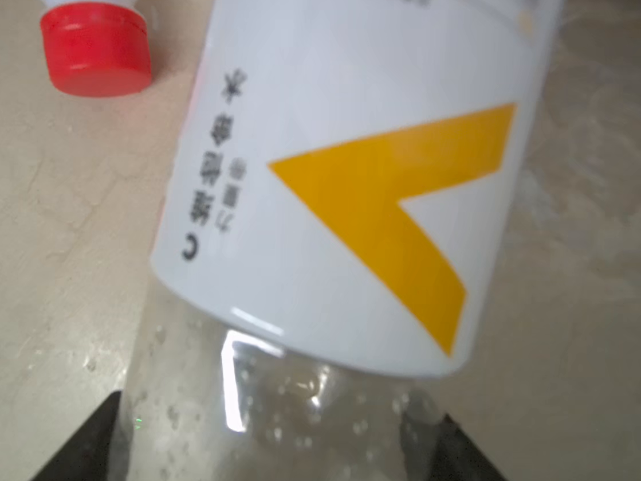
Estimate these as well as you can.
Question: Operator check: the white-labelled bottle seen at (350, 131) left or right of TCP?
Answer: Right.

